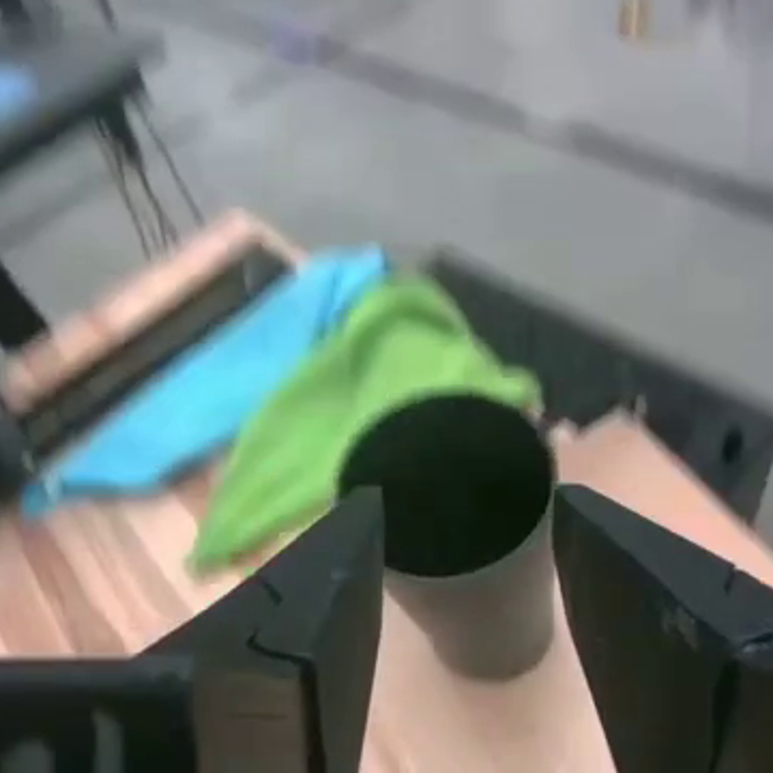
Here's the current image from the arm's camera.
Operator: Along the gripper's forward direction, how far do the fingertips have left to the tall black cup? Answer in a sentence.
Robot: Moving straight along its axis, the tool tip reaches the level of the tall black cup after 15.6 cm.
